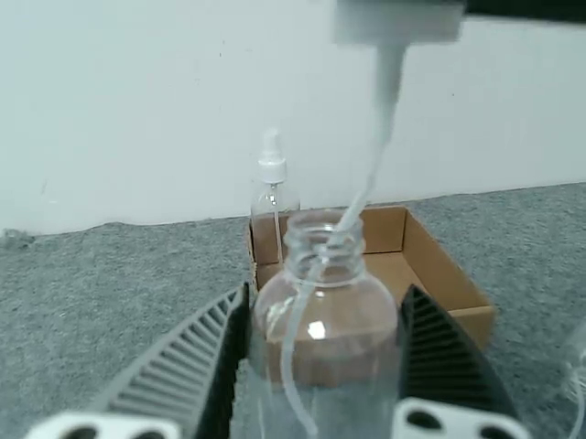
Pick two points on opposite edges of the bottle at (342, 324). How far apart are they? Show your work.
Real span ~ 4.2 cm
Endpoints: (251, 324), (397, 324)
Apparent span = 397 - 251 = 146 px
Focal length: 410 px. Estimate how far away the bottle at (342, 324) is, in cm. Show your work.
Depth = focal length * real span / apparent span = 410 * 4.2 / 146 = 11.8 cm
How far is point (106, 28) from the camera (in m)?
0.47
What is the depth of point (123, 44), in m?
0.49
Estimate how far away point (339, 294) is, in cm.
11.2
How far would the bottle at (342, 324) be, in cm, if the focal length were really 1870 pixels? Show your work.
Depth = focal length * real span / apparent span = 1870 * 4.2 / 146 = 53.8 cm
